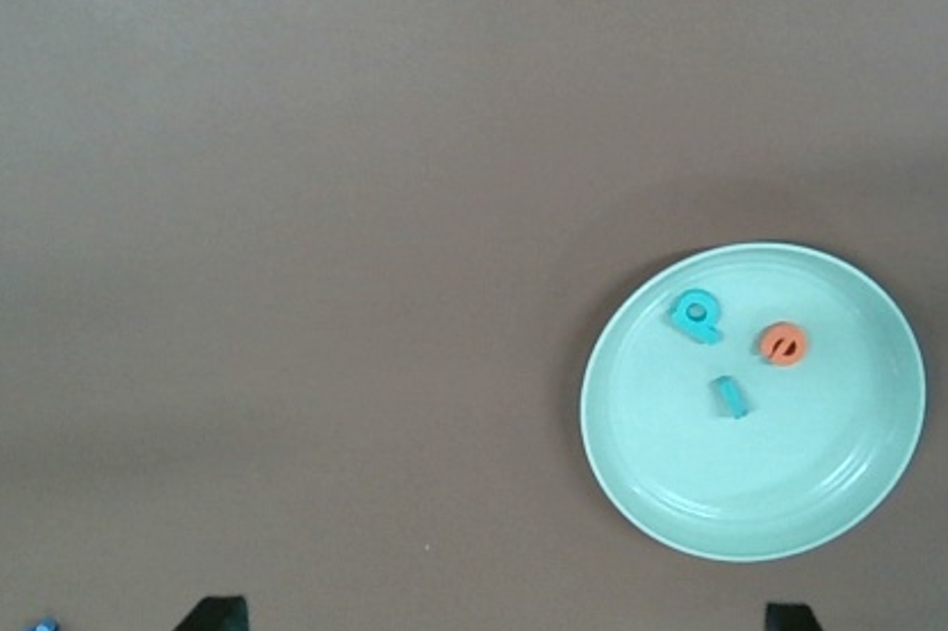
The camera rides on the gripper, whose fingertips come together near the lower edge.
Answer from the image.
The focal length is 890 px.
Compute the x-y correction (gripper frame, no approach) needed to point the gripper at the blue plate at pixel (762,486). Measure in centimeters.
13.1 centimeters right, 9.7 centimeters down.
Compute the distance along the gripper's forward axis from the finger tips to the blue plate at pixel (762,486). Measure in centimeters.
About 36.9 centimeters.
